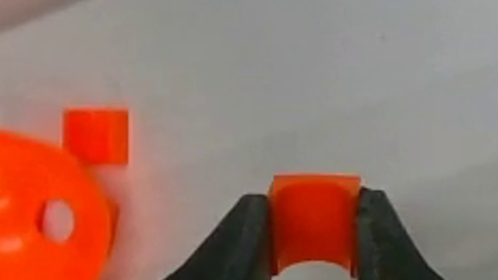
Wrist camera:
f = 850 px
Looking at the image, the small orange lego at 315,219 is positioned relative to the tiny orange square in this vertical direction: down.
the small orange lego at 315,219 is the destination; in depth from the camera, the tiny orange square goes closer
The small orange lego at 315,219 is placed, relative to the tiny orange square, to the right in this shot.
